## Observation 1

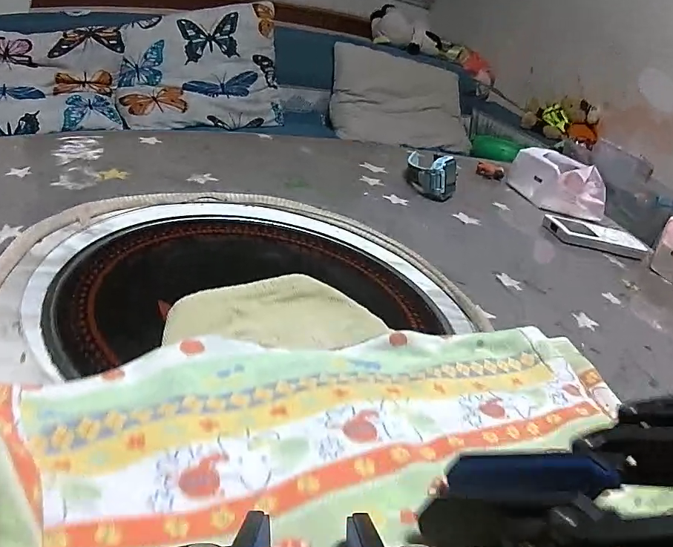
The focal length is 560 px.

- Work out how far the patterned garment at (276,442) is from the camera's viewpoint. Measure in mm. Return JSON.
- {"answer_mm": 194}
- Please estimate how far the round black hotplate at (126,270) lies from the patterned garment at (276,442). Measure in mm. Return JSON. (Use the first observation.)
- {"answer_mm": 180}
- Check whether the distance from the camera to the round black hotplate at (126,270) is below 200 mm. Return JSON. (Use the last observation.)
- {"answer": false}
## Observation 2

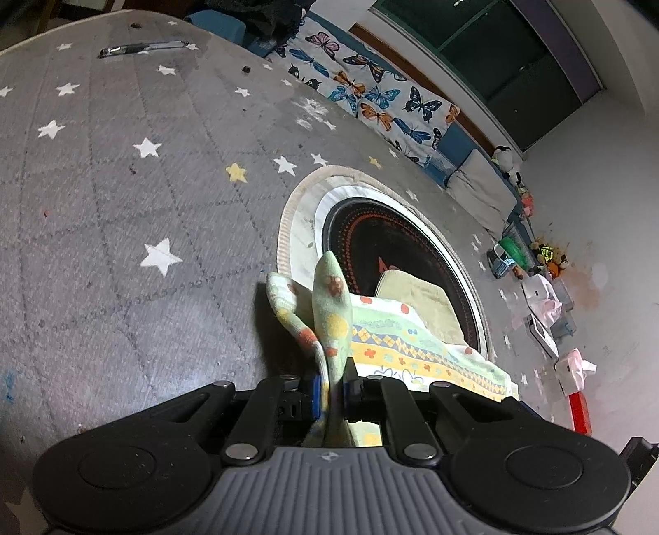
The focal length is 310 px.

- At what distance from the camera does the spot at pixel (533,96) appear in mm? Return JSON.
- {"answer_mm": 2094}
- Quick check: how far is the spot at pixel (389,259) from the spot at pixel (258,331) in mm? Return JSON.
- {"answer_mm": 183}
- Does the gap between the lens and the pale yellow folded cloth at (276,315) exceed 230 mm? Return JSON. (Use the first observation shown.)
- {"answer": true}
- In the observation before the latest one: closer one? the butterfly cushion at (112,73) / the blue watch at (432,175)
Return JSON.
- {"answer": "blue watch"}
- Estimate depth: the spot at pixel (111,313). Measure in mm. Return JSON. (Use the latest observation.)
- {"answer_mm": 122}
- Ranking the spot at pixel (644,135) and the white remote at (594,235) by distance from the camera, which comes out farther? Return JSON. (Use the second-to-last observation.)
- {"answer": "spot at pixel (644,135)"}
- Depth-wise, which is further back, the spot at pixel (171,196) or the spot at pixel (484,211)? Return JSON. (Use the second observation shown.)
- {"answer": "spot at pixel (484,211)"}
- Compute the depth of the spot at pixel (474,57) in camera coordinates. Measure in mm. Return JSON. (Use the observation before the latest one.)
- {"answer_mm": 2592}
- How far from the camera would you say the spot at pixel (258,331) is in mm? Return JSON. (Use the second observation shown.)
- {"answer_mm": 172}
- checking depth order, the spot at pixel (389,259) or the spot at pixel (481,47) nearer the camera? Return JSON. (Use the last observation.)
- {"answer": "spot at pixel (389,259)"}
